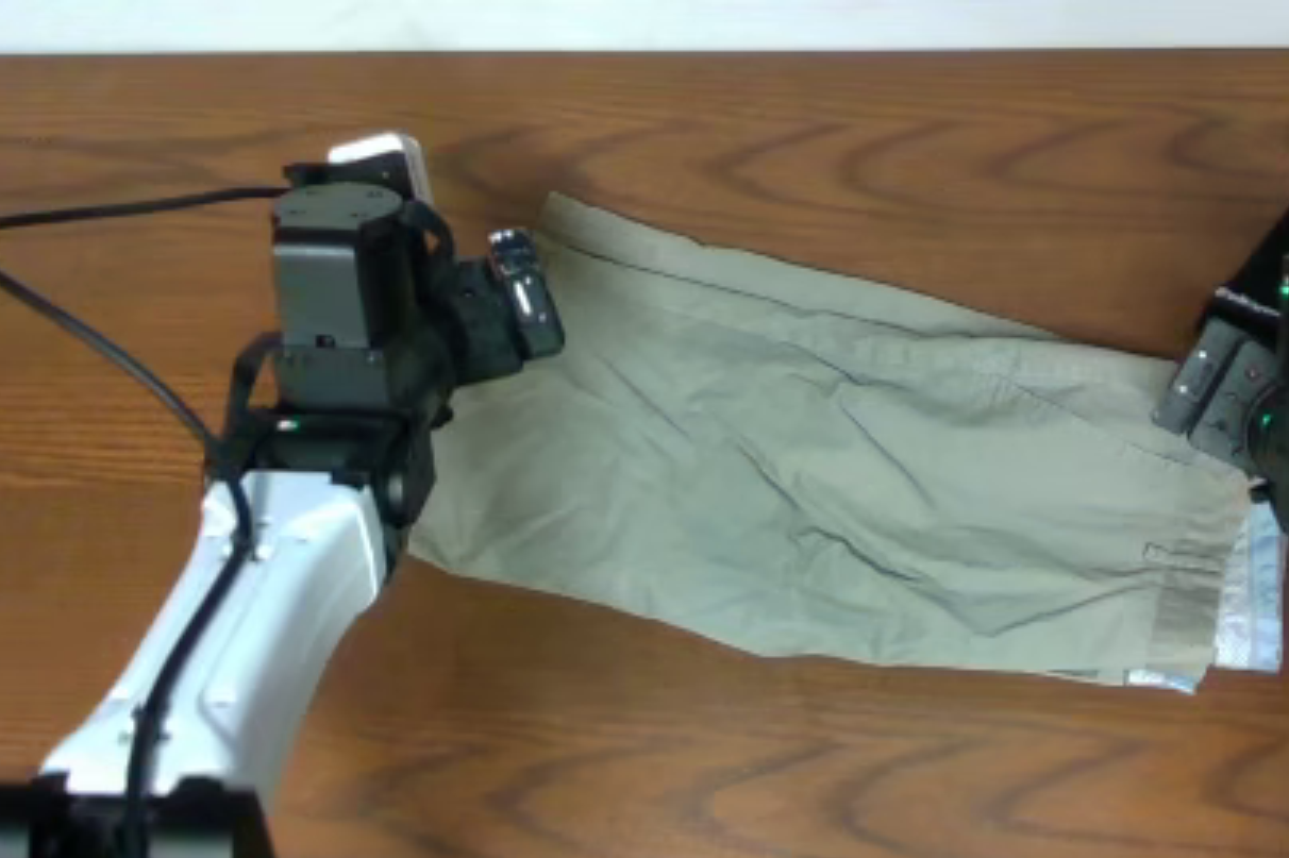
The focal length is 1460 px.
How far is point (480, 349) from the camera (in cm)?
76.8
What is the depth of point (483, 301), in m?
0.753
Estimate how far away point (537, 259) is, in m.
0.767
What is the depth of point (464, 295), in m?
0.752
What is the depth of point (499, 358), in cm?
77.0
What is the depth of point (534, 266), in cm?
76.8
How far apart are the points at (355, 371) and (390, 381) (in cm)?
1.5
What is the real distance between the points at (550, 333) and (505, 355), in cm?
2.9
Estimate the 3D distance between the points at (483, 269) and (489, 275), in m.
0.004
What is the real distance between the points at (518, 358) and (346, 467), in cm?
19.3
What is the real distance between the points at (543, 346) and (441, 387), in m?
0.082
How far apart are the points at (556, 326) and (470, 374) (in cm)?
5.2
